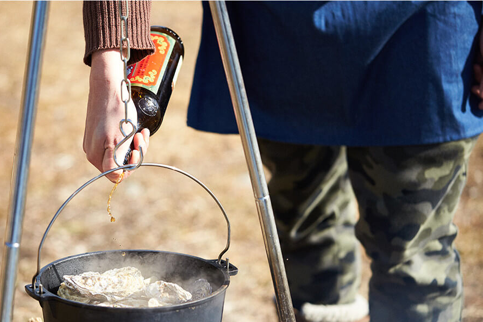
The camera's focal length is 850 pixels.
For this image, determine the depth of the dark glass bottle. Round it. About 4 ft from the camera.
Which would the camera see as farther away: the pot bail handle or the point at [320, 310]? That would be the point at [320, 310].
Order the pot rim and the camo trousers by distance to the camera: which is closest? It looks like the pot rim is nearer.
Find the distance between the point at [435, 199] and the camera. Round it. The depth is 5 ft.
Depth estimate for the point at [296, 162], please. Round it. The depth is 5 ft.
